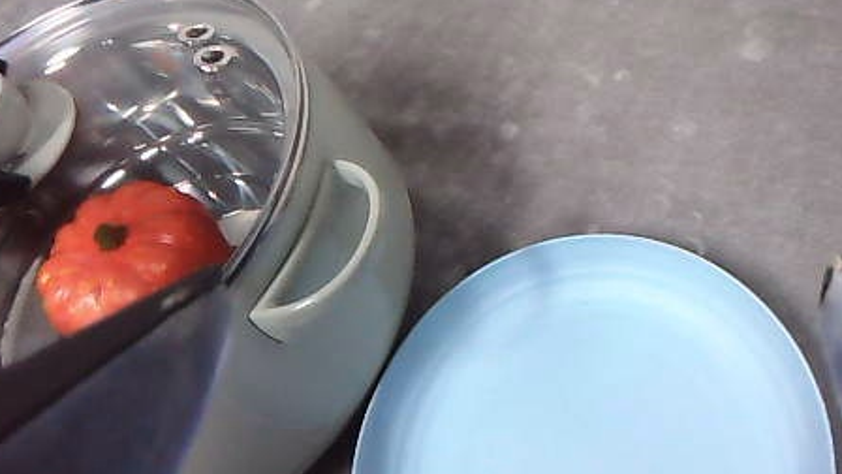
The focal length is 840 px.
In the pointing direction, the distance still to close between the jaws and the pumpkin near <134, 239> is 21.7 cm.
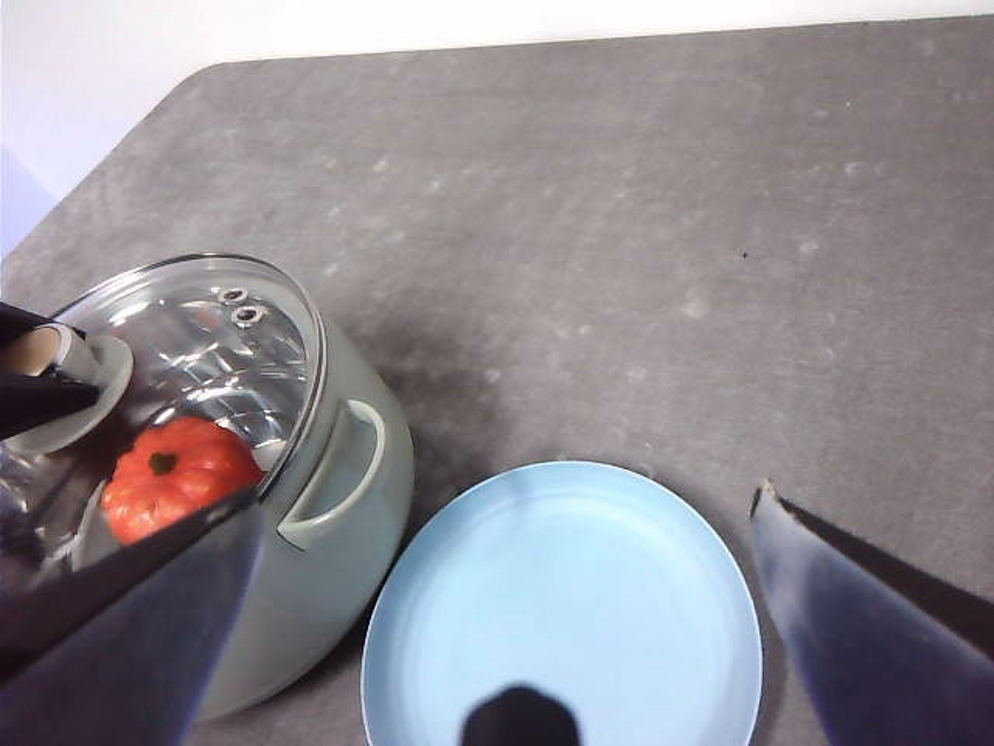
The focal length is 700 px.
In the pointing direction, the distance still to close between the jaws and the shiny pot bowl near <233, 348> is 30.7 cm.
